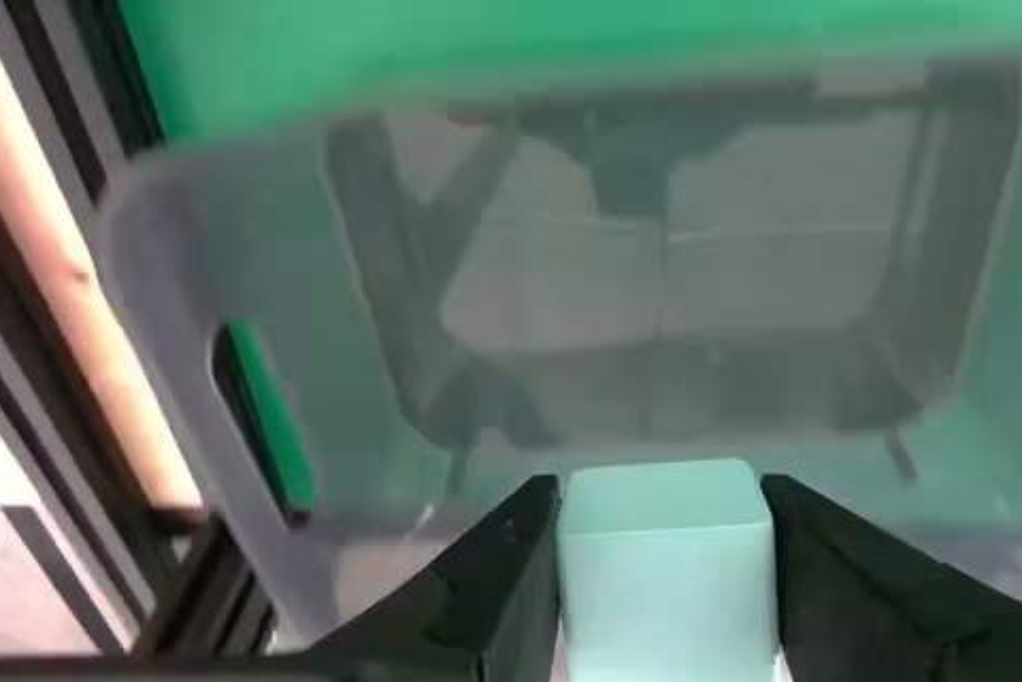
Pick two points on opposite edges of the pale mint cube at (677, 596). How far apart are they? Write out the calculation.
Actual span ≈ 2.8 cm
Endpoints: (560, 601), (777, 592)
Span in the image = √((777 - 560)² + (601 - 592)²) = 217 px
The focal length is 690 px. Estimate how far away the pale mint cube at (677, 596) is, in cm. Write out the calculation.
Distance from the camera = focal length · actual span / span in the image = 690 · 2.8 / 217 = 8.9 cm
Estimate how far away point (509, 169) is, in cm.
17.6
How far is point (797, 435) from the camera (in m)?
0.229
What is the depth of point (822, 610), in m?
0.078
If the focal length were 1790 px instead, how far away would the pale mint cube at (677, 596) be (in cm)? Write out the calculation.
Distance from the camera = focal length · actual span / span in the image = 1790 · 2.8 / 217 = 23.1 cm
